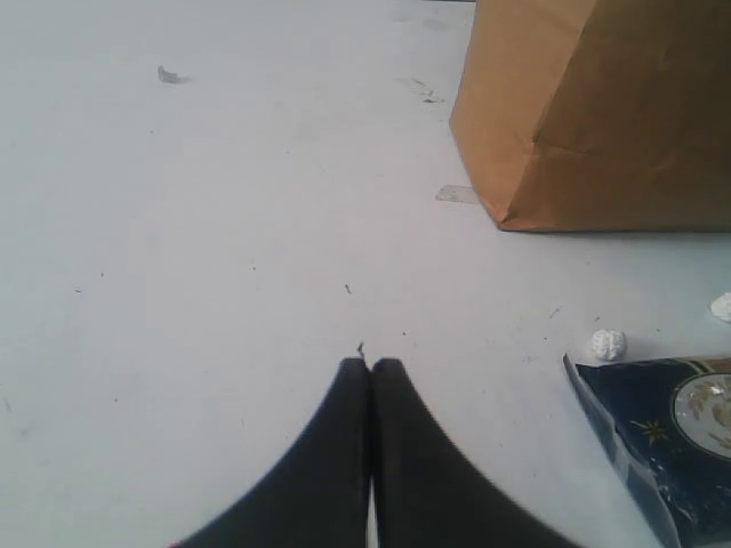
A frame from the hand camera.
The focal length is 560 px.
**Question:** How far away does pixel (x=476, y=450) sit from the point where this was shot in metres? Number only.
**Answer:** 0.257

**Question:** What's the depth of pixel (x=395, y=402) in this frame in metres? Number only.
**Answer:** 0.095

**Question:** In this picture, how far from the camera is pixel (x=248, y=414) in metres? Number only.
**Answer:** 0.255

**Question:** Is pixel (x=713, y=488) less than 0.1 m away from where the picture was taken? (Y/N)
**Answer:** N

**Question:** How far away from the viewer does pixel (x=123, y=402) sit in metres? Number only.
**Answer:** 0.251

**Question:** As seen in the photo, which lies farther from the camera: pixel (x=689, y=405) or pixel (x=355, y=445)?
**Answer:** pixel (x=689, y=405)

**Question:** Now find how far pixel (x=395, y=402) is from pixel (x=248, y=414). [metres] Number only.
**Answer:** 0.177

